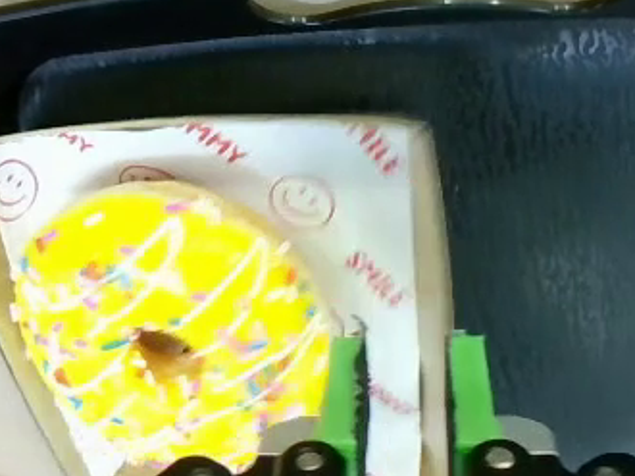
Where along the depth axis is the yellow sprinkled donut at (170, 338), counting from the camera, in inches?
7.0 in
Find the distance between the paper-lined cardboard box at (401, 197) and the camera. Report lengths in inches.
6.5 in
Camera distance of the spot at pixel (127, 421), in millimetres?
197 mm
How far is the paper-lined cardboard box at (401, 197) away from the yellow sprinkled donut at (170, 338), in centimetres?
6.9 cm
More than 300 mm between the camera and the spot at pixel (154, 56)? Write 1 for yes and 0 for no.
0
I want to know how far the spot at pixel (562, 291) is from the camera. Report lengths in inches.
7.7 in
